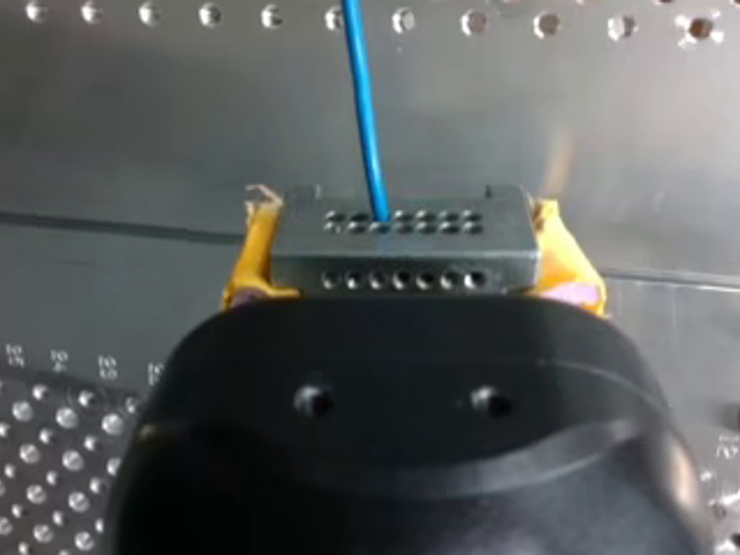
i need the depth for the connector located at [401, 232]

0.118 meters

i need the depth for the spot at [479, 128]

0.206 meters

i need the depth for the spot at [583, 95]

0.197 meters

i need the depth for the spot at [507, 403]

0.067 meters

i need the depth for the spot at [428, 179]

0.214 meters

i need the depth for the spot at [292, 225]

0.118 meters

